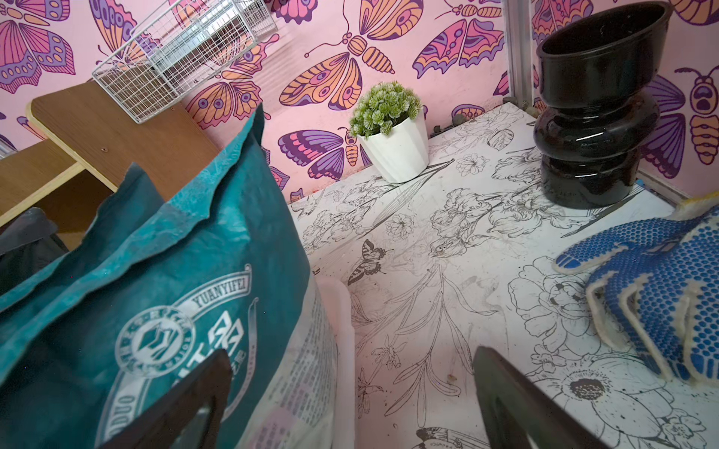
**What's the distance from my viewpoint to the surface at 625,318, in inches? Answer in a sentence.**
The surface at 625,318 is at a depth of 8.1 in.

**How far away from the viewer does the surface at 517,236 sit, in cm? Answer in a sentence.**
From the lens, the surface at 517,236 is about 33.5 cm away.

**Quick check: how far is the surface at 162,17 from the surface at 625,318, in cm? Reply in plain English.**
Straight-line distance, the surface at 162,17 to the surface at 625,318: 80.2 cm.

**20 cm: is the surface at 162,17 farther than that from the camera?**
Yes.

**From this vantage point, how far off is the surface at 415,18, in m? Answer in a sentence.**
Along the camera's viewing axis, the surface at 415,18 is 0.507 m out.

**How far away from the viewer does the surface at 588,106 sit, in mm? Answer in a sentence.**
Along the camera's viewing axis, the surface at 588,106 is 252 mm out.

